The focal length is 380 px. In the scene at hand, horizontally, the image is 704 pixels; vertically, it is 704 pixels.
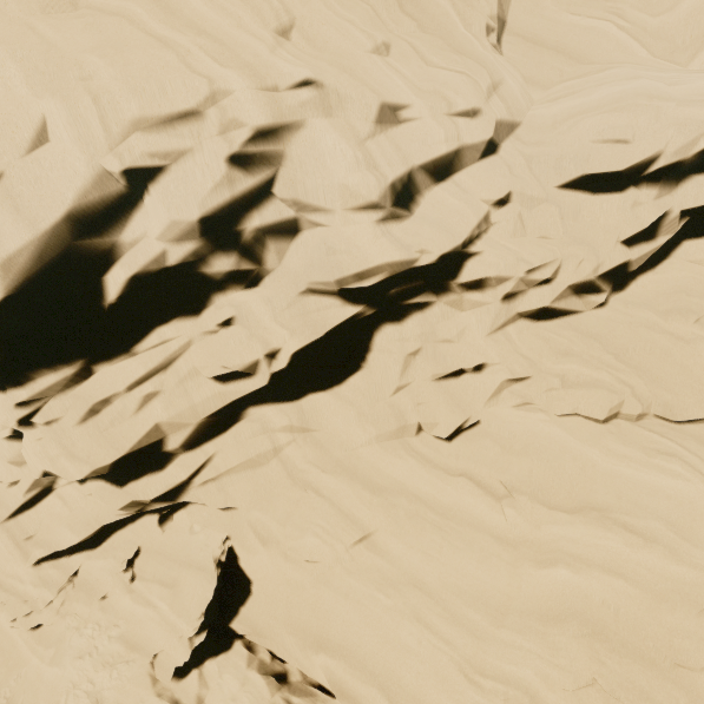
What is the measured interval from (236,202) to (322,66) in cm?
365

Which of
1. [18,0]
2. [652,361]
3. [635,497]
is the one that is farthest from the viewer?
[652,361]

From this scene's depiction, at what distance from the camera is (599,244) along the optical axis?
10123mm

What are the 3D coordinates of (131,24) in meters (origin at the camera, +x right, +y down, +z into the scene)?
(-4.38, -6.51, 7.36)

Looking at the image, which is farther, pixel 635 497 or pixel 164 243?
pixel 635 497

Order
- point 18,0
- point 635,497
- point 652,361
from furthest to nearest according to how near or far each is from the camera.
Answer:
point 652,361 > point 635,497 > point 18,0

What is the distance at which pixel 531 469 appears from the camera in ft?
34.5

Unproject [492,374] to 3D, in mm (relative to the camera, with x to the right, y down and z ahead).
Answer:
(4064, 649, 11078)

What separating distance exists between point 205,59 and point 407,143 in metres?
4.63

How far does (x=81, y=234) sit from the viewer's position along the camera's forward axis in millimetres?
7784

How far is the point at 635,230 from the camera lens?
398 inches

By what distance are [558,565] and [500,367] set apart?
202 inches

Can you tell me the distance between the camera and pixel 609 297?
37.1 ft

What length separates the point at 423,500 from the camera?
1117cm

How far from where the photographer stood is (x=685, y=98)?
911 centimetres

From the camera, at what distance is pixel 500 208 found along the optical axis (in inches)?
401

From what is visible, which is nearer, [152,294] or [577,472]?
[152,294]

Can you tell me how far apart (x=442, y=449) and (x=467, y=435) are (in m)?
0.87

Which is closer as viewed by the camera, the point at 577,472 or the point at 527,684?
the point at 527,684

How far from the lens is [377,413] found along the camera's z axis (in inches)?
444

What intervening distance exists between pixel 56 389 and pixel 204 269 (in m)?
5.17

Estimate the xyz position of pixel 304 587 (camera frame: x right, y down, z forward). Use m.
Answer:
(-1.35, 6.70, 10.70)

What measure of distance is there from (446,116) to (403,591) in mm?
12287
